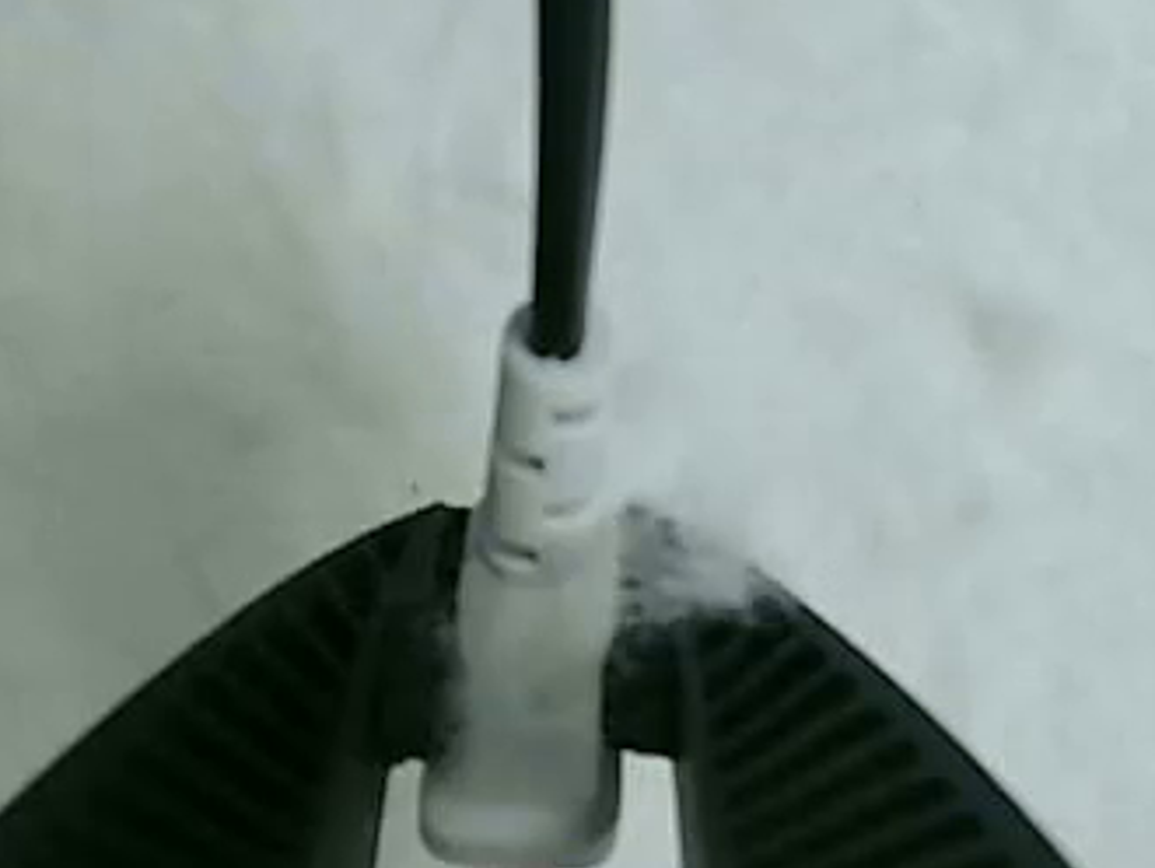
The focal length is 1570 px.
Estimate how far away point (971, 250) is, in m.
0.164
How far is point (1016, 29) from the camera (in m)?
0.166
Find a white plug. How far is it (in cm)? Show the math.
Location: (526, 778)
Edge pixels: (461, 587), (616, 614)
Apparent span = sqrt((616 - 461)^2 + (614 - 587)^2) = 157 px
Physical span: about 1.2 cm
Distance from the camera = focal length * physical span / apparent span = 1570 * 1.2 / 157 = 12.0 cm
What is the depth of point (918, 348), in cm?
16.4
